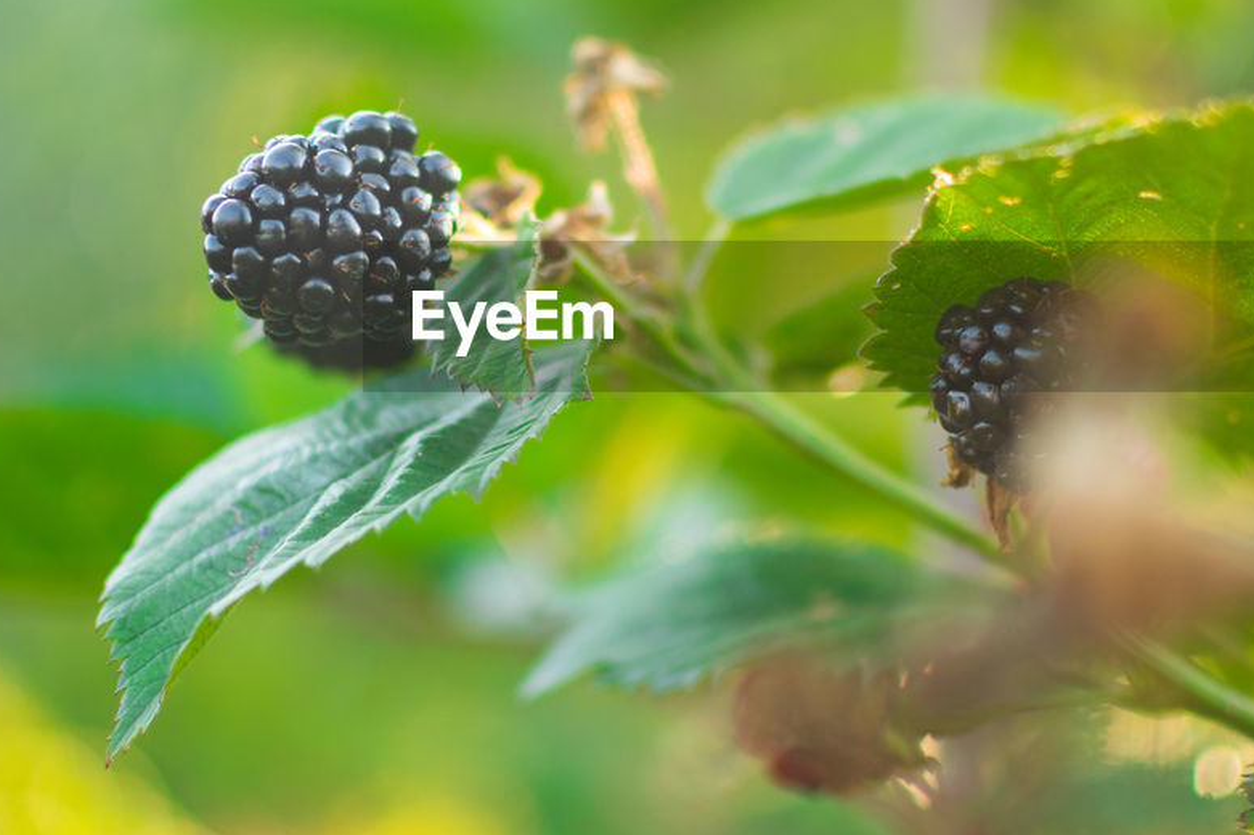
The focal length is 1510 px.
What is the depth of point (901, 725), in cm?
12.0
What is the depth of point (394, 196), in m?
0.11
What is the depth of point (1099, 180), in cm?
9.1
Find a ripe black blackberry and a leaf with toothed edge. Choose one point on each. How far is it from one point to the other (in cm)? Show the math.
Ripe black blackberry: pixel (334, 238), depth ~ 11.0 cm
Leaf with toothed edge: pixel (305, 508), depth ~ 10.2 cm
Difference in the image plane ~ 1.9 cm
Depth difference = 11.0 - 10.2 = 0.8 cm
Total distance = sqrt(difference in the image plane**2 + depth difference**2) = sqrt(1.9**2 + 0.8**2) = 2.1 cm
